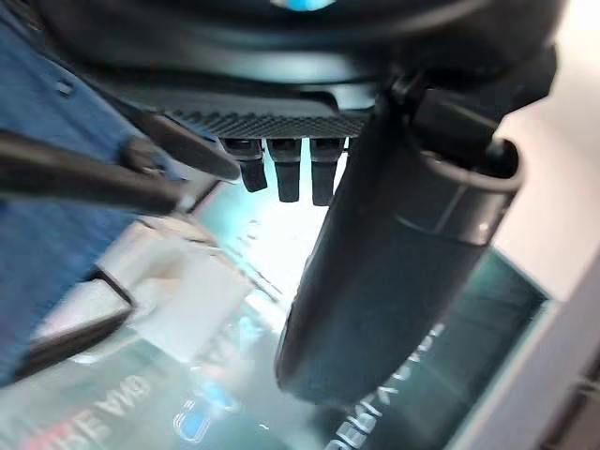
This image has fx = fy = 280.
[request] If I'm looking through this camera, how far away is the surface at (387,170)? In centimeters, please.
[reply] 5.3
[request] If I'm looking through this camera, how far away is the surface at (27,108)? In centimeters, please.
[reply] 25.8
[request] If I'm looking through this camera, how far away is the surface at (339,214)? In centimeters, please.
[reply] 6.1
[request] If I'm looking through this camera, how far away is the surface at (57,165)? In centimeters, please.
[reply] 11.4
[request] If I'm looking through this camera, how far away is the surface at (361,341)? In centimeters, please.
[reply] 6.9
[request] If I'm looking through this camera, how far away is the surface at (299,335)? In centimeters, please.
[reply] 7.5
